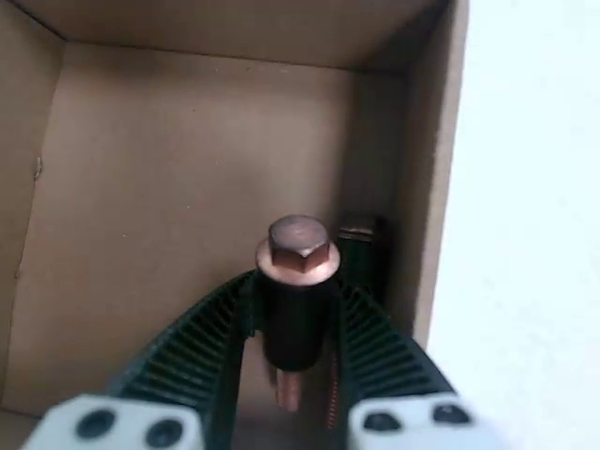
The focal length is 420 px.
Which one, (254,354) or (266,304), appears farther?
(254,354)

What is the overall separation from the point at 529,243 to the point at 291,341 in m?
0.09

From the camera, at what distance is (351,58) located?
15.3 centimetres

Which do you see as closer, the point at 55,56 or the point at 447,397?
the point at 447,397

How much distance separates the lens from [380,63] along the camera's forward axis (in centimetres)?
15.4

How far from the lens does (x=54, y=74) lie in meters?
0.17

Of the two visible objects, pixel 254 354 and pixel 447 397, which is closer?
pixel 447 397

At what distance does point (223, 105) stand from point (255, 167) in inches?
1.11

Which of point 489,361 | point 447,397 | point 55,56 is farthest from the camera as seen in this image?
point 55,56

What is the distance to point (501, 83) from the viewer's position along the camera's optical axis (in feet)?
0.52

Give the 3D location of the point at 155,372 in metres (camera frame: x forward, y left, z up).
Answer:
(0.089, 0.032, -0.031)

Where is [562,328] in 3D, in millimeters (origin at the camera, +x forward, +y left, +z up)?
(151, -90, -37)

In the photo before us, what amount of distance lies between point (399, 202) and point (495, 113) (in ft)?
0.17

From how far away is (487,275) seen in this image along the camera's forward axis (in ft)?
0.51

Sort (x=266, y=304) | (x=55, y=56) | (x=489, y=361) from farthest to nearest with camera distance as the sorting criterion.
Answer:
1. (x=55, y=56)
2. (x=489, y=361)
3. (x=266, y=304)

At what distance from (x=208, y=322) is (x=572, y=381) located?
0.423 feet

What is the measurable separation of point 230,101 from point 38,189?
0.09 metres

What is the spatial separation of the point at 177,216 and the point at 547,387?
0.492 ft

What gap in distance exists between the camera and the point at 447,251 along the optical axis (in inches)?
6.19

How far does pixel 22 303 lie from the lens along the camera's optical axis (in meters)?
0.17

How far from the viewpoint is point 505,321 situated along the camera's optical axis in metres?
0.15

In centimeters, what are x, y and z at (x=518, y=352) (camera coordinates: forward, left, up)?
(15.2, -7.5, -4.6)

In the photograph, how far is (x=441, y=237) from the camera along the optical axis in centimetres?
11.2
